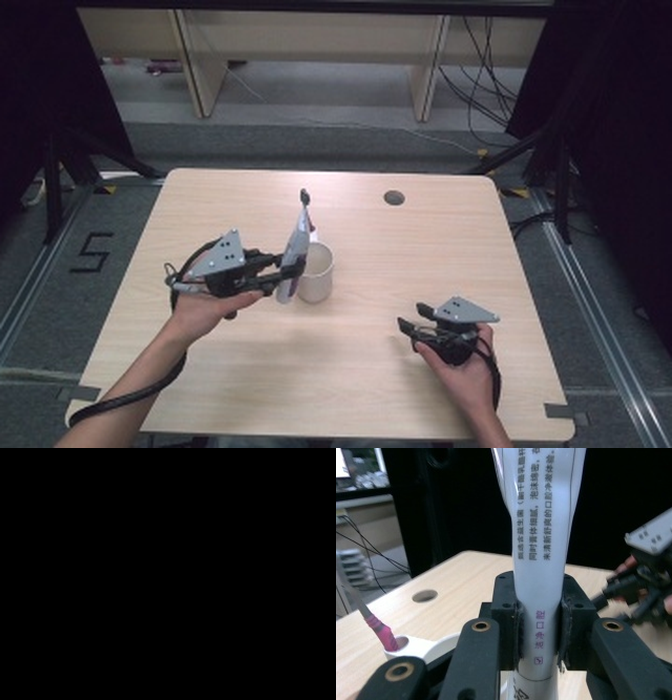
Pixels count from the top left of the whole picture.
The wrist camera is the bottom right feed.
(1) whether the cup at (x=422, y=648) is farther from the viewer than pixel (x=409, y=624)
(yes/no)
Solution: no
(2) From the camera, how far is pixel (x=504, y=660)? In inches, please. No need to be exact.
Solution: 3 in from the camera.
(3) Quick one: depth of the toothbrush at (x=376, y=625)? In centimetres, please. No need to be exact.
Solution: Approximately 19 cm.
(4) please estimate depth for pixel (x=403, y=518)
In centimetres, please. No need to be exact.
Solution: Somewhere near 132 cm.
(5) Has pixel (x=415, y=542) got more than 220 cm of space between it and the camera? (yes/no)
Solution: no
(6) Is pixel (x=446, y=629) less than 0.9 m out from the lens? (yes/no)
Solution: yes
